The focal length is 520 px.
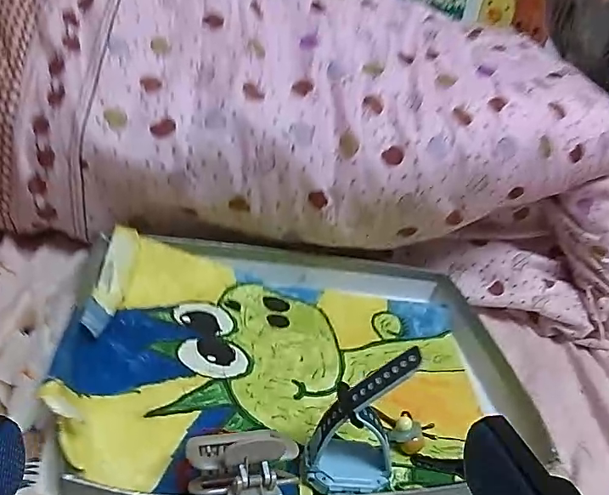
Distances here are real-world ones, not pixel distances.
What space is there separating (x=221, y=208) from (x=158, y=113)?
9.5 cm

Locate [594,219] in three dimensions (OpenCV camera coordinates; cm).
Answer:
(31.9, -3.4, 50.7)

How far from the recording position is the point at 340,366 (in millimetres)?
421

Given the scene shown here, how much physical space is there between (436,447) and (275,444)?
0.169 metres

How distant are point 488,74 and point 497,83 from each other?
1.8cm

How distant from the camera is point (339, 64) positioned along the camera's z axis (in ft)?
1.443

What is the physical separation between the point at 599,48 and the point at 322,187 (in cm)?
55.0

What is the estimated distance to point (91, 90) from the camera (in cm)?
38.0

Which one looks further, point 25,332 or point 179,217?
point 179,217

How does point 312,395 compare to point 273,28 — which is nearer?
point 312,395

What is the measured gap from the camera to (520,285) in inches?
21.52

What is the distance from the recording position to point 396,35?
19.30 inches

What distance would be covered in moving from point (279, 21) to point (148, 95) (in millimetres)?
147

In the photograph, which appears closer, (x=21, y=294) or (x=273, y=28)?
(x=21, y=294)

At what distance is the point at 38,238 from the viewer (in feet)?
1.463

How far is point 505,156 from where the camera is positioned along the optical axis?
441 mm

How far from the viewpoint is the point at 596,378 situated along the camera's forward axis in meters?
0.474

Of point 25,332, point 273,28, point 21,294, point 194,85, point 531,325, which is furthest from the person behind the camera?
point 531,325

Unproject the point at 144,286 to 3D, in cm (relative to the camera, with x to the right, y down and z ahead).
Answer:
(-13.4, 3.2, 42.5)

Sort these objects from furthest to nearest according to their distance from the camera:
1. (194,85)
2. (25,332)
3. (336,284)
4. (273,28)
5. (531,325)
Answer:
1. (531,325)
2. (336,284)
3. (273,28)
4. (194,85)
5. (25,332)

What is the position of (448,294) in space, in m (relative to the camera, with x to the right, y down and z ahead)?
(0.149, 0.047, 0.525)

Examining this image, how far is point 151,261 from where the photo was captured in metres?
0.435

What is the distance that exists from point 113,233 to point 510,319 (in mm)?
424
